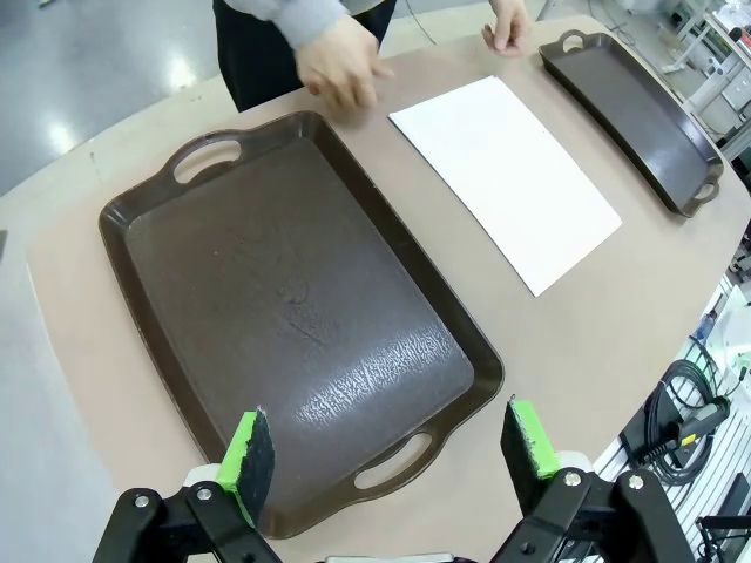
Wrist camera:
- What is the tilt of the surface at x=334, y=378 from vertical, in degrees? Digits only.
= 89
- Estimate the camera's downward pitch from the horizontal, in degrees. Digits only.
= 67
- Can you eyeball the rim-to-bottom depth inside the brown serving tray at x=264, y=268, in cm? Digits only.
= 2
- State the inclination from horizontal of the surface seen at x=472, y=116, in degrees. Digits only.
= 0
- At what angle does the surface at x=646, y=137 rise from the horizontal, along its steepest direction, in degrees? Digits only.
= 0
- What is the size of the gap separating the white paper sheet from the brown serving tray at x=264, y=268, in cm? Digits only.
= 10
